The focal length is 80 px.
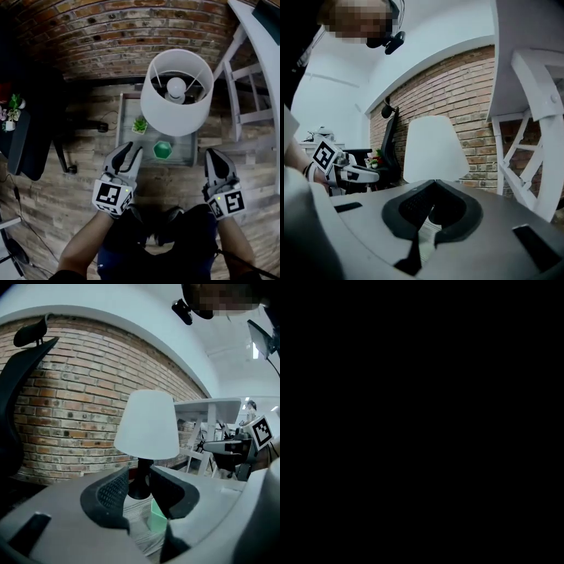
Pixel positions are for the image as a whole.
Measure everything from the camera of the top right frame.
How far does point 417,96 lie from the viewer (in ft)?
2.759

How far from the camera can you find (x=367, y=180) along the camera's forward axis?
0.579 ft

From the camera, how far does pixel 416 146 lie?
0.694 ft

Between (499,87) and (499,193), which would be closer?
(499,87)

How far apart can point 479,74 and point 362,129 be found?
83.73 inches

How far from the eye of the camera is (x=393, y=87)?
1019 millimetres

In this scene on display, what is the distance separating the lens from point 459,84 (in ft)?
1.826

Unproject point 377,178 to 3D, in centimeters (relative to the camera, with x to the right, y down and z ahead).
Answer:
(-12.2, 9.9, 19.5)

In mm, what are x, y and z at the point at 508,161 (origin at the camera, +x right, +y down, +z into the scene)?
(308, 81, 212)

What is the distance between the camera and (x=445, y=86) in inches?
25.03

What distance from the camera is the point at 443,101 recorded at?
644mm

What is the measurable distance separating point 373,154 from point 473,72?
195.6 centimetres

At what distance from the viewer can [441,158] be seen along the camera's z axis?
0.188 m

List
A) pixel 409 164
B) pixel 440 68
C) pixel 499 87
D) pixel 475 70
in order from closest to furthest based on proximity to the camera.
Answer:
pixel 499 87 → pixel 409 164 → pixel 475 70 → pixel 440 68

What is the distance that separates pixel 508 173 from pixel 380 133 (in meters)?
1.563

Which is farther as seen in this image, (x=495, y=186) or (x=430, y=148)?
(x=495, y=186)

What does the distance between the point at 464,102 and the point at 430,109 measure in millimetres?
310
